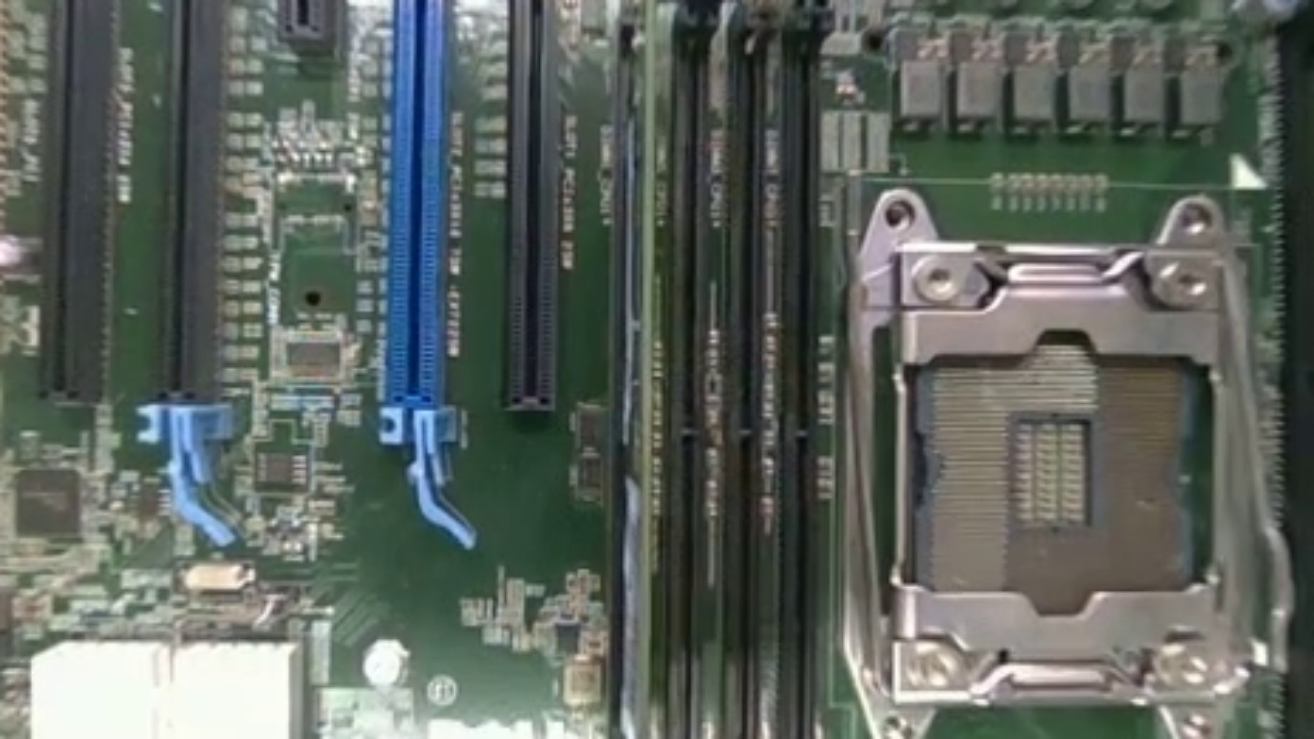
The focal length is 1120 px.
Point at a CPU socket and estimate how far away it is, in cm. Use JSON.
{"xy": [1054, 468], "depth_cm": 20.2}
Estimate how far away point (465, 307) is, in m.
0.20
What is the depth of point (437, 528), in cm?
20.2
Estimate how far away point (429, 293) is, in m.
0.20
